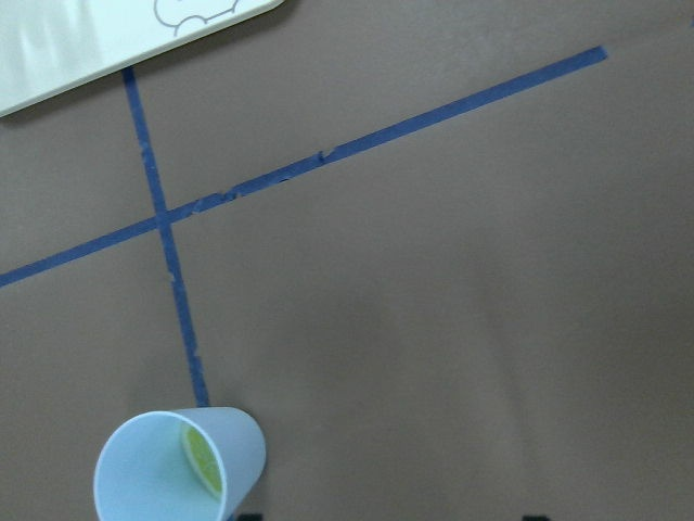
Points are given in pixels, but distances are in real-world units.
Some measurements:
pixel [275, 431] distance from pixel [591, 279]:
0.223 metres.
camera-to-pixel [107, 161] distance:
0.390 metres.
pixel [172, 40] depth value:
0.380 metres.
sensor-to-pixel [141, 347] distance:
0.364 metres.
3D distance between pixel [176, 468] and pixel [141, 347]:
0.090 metres.
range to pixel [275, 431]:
0.335 metres.
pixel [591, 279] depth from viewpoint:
0.304 metres.
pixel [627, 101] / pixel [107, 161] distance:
0.370 metres.
